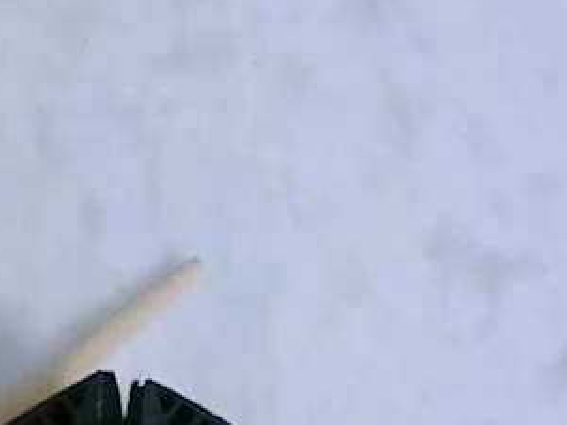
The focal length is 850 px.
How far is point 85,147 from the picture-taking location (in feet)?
0.482

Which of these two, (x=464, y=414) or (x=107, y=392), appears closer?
(x=107, y=392)

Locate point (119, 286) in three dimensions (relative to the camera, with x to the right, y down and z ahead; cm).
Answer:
(-2.8, 1.3, 14.4)

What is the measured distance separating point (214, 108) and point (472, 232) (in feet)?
0.188

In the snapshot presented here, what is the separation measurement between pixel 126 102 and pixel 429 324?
0.071 metres

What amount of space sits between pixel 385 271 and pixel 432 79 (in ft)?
0.133

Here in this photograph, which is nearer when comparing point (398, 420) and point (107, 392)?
point (107, 392)

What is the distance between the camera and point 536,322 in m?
0.178

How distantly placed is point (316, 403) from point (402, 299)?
2.7 cm

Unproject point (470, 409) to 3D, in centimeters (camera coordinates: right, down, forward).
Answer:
(3.5, 3.8, 16.8)

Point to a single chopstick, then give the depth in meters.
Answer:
(83, 346), 0.138 meters

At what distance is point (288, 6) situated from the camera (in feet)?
0.555

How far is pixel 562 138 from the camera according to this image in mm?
189

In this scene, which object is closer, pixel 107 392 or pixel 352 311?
pixel 107 392

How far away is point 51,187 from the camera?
0.468 feet

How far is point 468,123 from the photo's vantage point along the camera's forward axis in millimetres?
181

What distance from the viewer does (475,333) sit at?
0.564ft

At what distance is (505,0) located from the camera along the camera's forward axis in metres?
0.190
